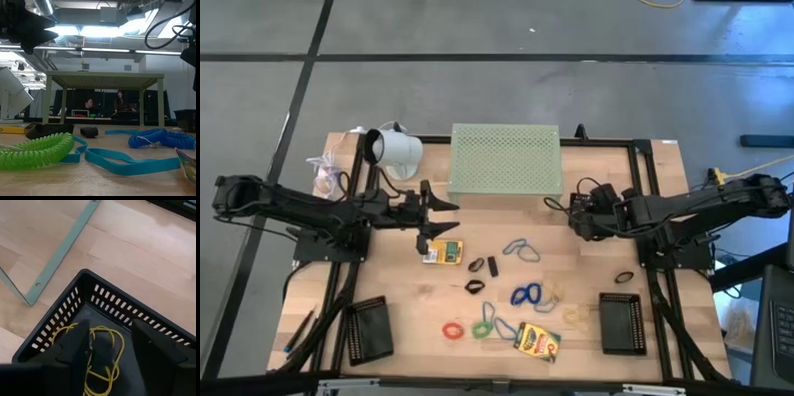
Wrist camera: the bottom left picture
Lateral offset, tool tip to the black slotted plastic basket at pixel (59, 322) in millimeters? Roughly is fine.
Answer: left: 50
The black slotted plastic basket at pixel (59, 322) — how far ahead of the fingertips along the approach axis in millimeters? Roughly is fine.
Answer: 71
